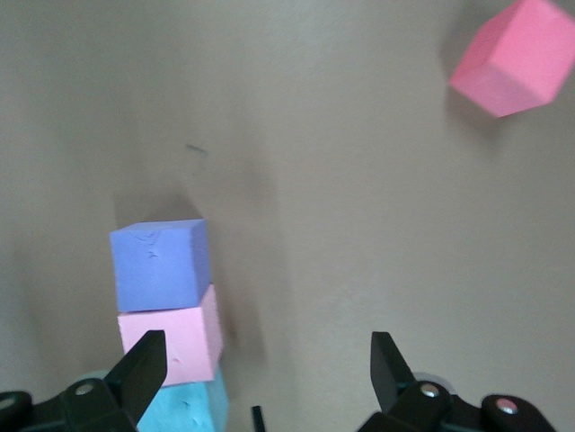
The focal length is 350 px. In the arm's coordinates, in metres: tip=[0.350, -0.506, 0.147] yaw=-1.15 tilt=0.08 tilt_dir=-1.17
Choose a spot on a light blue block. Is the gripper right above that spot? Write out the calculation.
Light blue block: at (194, 407)
Where the gripper would land: (265, 272)
Offset right in the image ≈ -0.056 m
Offset up in the image ≈ -0.084 m
Image right, in the arm's axes = (cos(yaw), sin(yaw)) = (cos(-1.15), sin(-1.15)) = (0.408, -0.913)
Image up, in the arm's axes = (-sin(yaw), cos(yaw)) = (0.913, 0.408)
Move = offset right · image right + offset up · image up = -0.056 · (0.408, -0.913) + (-0.084) · (0.913, 0.408) = (-0.100, 0.017) m
Target = tip + move = (0.350, -0.506) + (-0.100, 0.017) = (0.250, -0.489) m
Length of the move = √((-0.100)² + 0.017²) = 0.101 m
Lined up (within 0.02 m)? 0.101 ≥ 0.02, so no
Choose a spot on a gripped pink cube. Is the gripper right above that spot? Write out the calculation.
Gripped pink cube: at (516, 65)
Where the gripper would land: (265, 272)
Offset right in the image ≈ 0.191 m
Offset up in the image ≈ 0.164 m
Image right, in the arm's axes = (cos(yaw), sin(yaw)) = (cos(-1.15), sin(-1.15)) = (0.408, -0.913)
Image up, in the arm's axes = (-sin(yaw), cos(yaw)) = (0.913, 0.408)
Move = offset right · image right + offset up · image up = 0.191 · (0.408, -0.913) + 0.164 · (0.913, 0.408) = (0.228, -0.107) m
Target = tip + move = (0.350, -0.506) + (0.228, -0.107) = (0.578, -0.613) m
Length of the move = √(0.228² + (-0.107)²) = 0.252 m
Lined up (within 0.02 m)? 0.252 ≥ 0.02, so no
